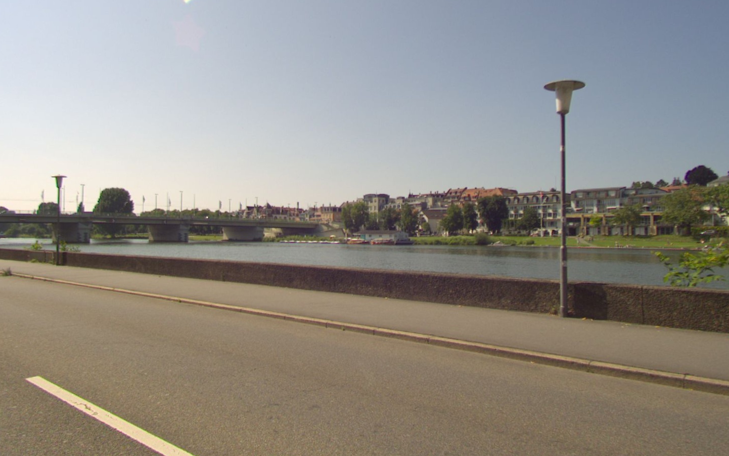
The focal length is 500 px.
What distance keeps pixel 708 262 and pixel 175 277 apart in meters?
13.9

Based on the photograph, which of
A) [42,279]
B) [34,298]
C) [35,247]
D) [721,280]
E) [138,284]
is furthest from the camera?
[35,247]

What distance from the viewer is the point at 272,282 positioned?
13.3 meters

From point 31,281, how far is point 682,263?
59.6 ft

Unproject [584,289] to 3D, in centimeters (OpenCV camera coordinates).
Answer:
(367, 100, 885)

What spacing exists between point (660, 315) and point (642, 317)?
0.79 feet

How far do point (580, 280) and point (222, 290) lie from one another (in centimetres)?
830

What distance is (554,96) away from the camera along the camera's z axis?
8.92m

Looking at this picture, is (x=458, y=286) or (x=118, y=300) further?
(x=118, y=300)

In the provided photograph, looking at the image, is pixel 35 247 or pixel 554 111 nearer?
pixel 554 111

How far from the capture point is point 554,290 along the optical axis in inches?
360

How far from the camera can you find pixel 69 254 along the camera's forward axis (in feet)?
83.6

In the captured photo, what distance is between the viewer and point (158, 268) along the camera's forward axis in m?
16.7

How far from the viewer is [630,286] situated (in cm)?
855

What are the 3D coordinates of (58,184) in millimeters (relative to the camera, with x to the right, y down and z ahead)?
(-13809, -1900, 21616)

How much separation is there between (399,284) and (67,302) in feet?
24.1

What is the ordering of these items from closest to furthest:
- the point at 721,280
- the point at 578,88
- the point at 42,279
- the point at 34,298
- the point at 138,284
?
the point at 721,280 < the point at 578,88 < the point at 34,298 < the point at 138,284 < the point at 42,279

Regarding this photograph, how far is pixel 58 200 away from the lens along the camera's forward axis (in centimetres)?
2176

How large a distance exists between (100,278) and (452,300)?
12.5m

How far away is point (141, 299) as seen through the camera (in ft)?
38.7

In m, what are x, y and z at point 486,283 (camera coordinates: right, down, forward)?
(2.30, 1.02, 9.87)

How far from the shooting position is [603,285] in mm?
8703

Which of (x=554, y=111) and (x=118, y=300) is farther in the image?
(x=118, y=300)
